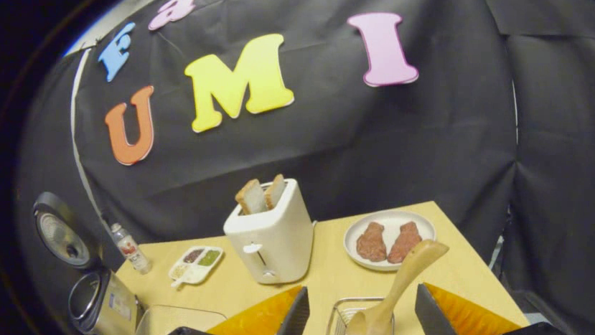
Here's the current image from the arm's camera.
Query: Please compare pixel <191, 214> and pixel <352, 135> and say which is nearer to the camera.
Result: Pixel <352, 135>
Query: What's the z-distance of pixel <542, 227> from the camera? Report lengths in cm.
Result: 42.8 centimeters
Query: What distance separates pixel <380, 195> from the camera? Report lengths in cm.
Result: 69.9 centimeters
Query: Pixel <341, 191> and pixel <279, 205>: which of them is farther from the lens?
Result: Pixel <341, 191>
